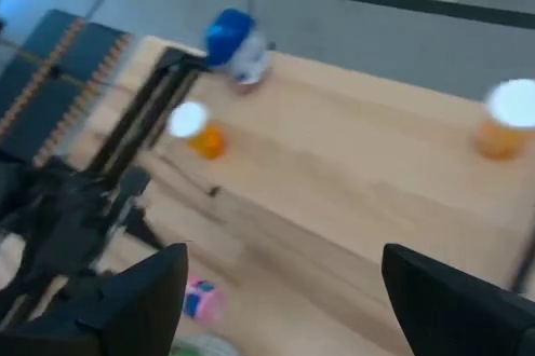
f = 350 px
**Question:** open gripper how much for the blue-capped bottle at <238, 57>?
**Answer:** Approximately 64 millimeters.

